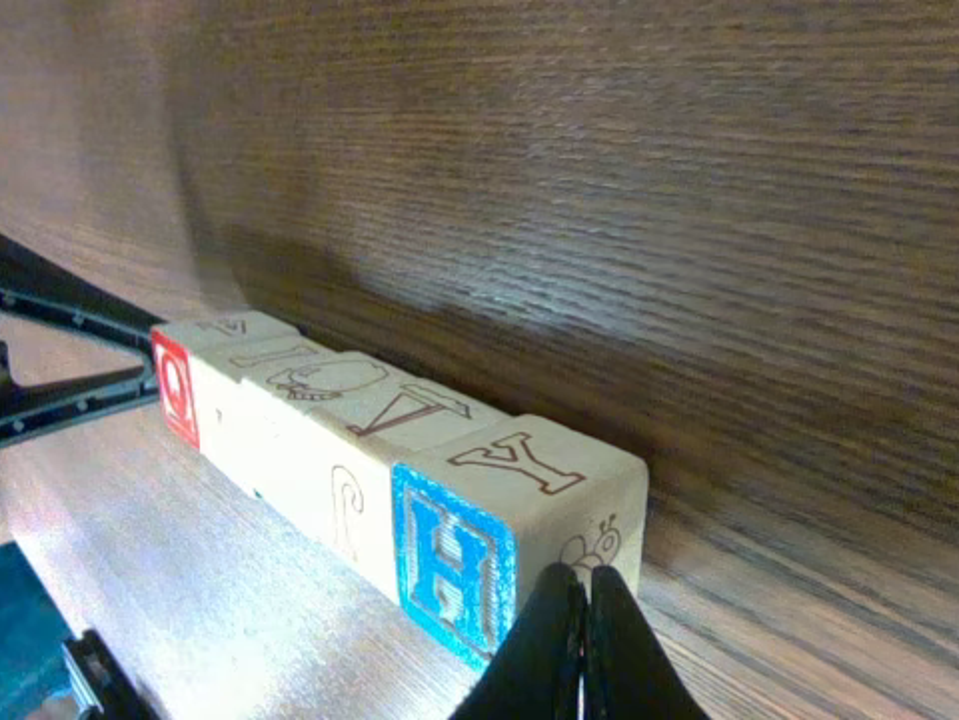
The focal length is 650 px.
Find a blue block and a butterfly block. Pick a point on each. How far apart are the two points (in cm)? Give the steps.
Blue block: pixel (456, 543), depth ~ 10.1 cm
Butterfly block: pixel (518, 499), depth ~ 9.8 cm
Difference across the image ~ 1.3 cm
Depth difference = 10.1 - 9.8 = 0.3 cm
Total distance = sqrt(difference across the image**2 + depth difference**2) = sqrt(1.3**2 + 0.3**2) = 1.3 cm
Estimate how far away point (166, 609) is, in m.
0.355
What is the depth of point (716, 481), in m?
0.108
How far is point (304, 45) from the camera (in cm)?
15.8
